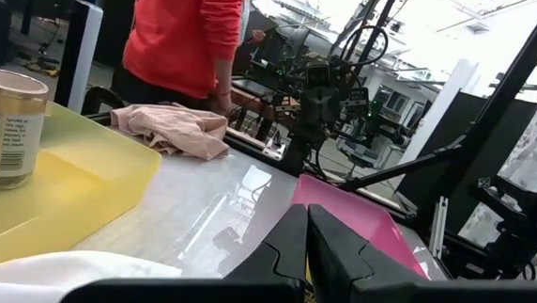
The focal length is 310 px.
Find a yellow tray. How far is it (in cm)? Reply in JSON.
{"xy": [96, 168], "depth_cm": 42.0}
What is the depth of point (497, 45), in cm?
384.4
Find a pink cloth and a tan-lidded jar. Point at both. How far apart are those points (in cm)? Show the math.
Pink cloth: pixel (179, 129), depth ≈ 58.1 cm
Tan-lidded jar: pixel (17, 93), depth ≈ 28.5 cm
Gap across the image ≈ 5.7 cm
Depth gap = 58.1 - 28.5 = 29.6 cm
Straight-line distance = sqrt(gap across the image^2 + depth gap^2) = sqrt(5.7^2 + 29.6^2) = 30.1 cm
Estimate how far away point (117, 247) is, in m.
0.319
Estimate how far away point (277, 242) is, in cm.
7.4
